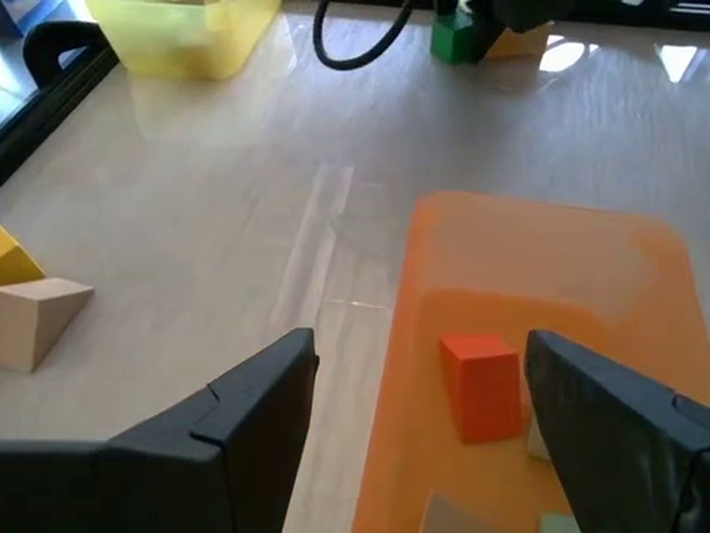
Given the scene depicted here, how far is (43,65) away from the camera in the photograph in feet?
1.414

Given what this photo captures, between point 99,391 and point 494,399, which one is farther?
point 99,391

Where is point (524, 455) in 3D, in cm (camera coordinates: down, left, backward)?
(9.0, -8.1, -22.5)

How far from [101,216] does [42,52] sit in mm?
212

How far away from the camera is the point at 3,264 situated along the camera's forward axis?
271 mm

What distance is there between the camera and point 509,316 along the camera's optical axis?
273mm

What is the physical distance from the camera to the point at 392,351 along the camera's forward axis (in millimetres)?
261

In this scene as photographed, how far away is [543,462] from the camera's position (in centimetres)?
22.3

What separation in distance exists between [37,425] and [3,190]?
0.195 meters

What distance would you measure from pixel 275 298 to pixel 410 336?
0.271 feet

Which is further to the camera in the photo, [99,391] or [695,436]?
[99,391]

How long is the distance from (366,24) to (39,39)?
299 millimetres

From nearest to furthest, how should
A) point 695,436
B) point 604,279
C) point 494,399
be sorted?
1. point 695,436
2. point 494,399
3. point 604,279

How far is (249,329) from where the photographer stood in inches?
10.72

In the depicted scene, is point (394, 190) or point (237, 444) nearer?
point (237, 444)

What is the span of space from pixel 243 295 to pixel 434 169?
16.6 centimetres

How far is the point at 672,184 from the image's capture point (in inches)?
13.32

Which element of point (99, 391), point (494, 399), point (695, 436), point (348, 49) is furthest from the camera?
point (348, 49)

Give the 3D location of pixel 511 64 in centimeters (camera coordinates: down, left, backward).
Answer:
(-18.6, -14.4, -43.9)

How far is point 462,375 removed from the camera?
222 mm

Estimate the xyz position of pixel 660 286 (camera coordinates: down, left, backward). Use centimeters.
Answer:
(1.2, -18.4, -28.2)

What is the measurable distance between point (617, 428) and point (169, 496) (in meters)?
0.062

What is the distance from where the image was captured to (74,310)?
277mm
